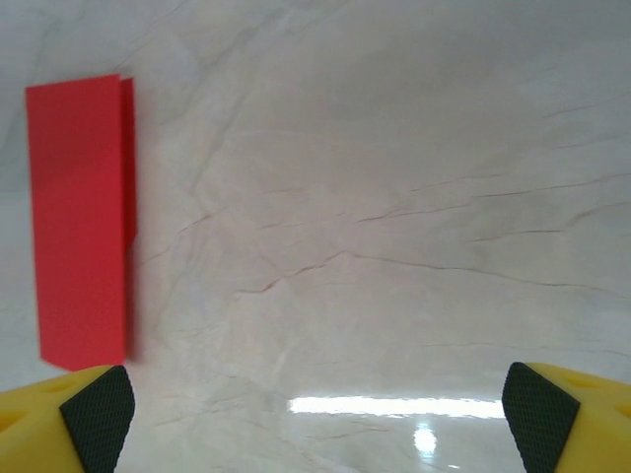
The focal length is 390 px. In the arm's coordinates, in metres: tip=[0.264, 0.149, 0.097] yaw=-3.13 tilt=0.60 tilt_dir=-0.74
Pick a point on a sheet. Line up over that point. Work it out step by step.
Sheet: pixel (79, 217)
Going straight down, the gripper lands at: (405, 304)
Offset right in the picture ≈ -0.212 m
Offset up in the picture ≈ 0.040 m
Picture right, in the arm's axes = (cos(yaw), sin(yaw)) = (cos(-3.13), sin(-3.13)) = (-1.000, -0.012)
Picture up, in the arm's axes = (-sin(yaw), cos(yaw)) = (0.012, -1.000)
Move = offset right * picture right + offset up * picture up = -0.212 * (-1.000, -0.012) + 0.040 * (0.012, -1.000) = (0.212, -0.037) m
New position = tip + move = (0.264, 0.149) + (0.212, -0.037) = (0.476, 0.112) m
Length of the move = sqrt(0.212^2 + (-0.037)^2) = 0.215 m
Lined up already (within 0.02 m)? 0.215 >= 0.02, so no
